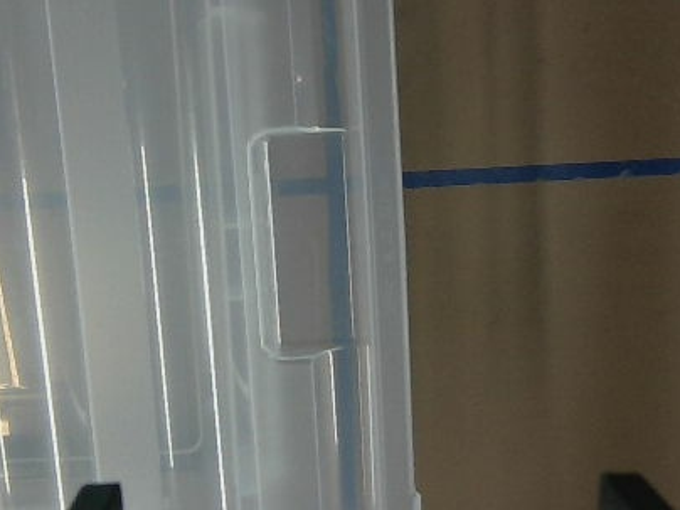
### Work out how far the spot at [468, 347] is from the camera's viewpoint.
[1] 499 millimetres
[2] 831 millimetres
1

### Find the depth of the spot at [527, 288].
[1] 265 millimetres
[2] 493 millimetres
2

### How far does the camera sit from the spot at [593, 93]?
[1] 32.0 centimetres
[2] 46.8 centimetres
2

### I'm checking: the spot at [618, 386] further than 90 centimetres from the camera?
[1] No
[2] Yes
1

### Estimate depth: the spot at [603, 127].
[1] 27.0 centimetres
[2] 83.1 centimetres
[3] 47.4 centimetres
3

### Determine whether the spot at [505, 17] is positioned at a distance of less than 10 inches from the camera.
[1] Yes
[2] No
2

